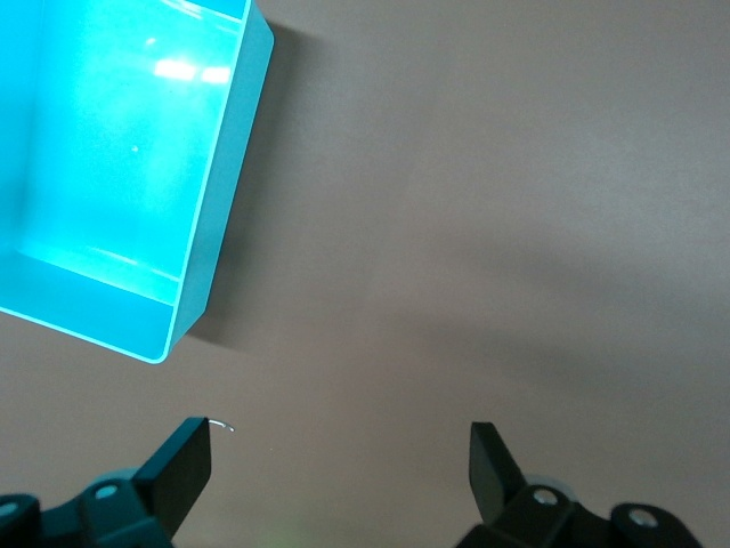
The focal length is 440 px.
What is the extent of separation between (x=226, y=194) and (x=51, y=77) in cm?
21.5

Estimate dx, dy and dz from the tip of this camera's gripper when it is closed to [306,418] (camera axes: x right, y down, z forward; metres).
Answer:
(-0.063, 0.101, 0.351)

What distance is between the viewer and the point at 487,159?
0.427 metres

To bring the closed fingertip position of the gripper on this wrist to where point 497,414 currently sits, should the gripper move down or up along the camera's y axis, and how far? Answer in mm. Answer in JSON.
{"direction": "down", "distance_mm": 91}

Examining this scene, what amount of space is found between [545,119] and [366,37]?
0.184 metres

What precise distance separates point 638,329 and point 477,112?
280mm

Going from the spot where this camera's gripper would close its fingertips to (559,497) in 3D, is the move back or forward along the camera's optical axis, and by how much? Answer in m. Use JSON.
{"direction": "back", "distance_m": 0.061}

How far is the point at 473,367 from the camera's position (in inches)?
19.04

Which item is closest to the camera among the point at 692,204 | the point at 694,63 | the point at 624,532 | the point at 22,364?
the point at 624,532

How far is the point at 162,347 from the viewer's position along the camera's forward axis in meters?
0.417

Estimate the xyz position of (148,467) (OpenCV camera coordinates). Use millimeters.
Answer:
(-59, 51, 118)

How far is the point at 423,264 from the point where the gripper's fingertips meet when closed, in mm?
311

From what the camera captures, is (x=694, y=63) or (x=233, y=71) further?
(x=694, y=63)

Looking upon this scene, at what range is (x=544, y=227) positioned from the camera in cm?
44.0

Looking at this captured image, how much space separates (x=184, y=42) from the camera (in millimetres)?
421

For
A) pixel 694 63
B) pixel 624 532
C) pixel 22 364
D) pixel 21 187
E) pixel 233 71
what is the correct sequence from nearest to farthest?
pixel 624 532 → pixel 233 71 → pixel 694 63 → pixel 21 187 → pixel 22 364

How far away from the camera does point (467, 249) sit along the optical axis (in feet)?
1.479

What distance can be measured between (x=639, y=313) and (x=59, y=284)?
1.982 ft

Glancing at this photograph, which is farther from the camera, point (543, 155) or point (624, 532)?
point (543, 155)

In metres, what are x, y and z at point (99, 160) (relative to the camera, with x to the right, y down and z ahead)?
(-0.280, -0.123, 0.457)

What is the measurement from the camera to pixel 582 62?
15.73 inches

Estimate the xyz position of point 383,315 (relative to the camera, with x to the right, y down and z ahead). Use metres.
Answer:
(0.016, 0.039, 0.476)

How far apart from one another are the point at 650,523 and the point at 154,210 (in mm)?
487

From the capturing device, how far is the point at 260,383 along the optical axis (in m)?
0.508

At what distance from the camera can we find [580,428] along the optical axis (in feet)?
1.621

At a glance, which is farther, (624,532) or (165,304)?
(165,304)

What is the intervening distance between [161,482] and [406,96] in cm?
38.8
